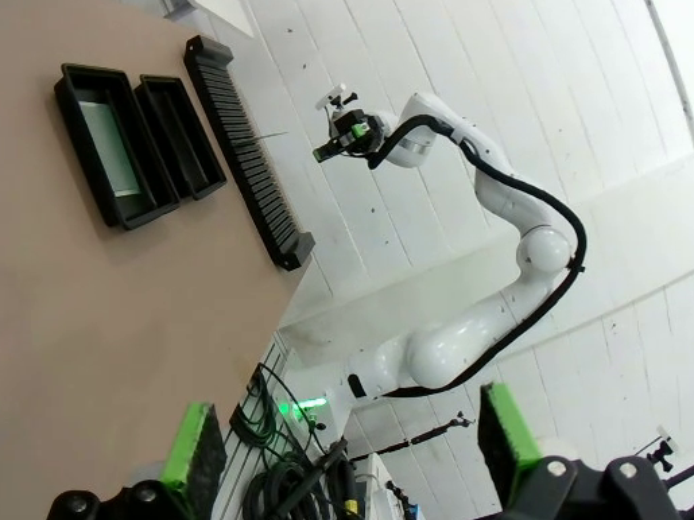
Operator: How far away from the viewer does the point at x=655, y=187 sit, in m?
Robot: About 1.878 meters from the camera.
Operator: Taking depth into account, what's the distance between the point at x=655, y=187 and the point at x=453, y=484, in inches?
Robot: Just about 74.0 inches.
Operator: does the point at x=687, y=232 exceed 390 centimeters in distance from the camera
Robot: no
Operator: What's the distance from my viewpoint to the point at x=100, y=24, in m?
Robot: The depth is 0.552 meters.
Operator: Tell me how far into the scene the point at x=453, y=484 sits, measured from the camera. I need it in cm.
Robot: The point at x=453, y=484 sits about 249.4 centimeters away.
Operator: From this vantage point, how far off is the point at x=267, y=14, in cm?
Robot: The camera is 194.3 centimeters from the point at x=267, y=14.
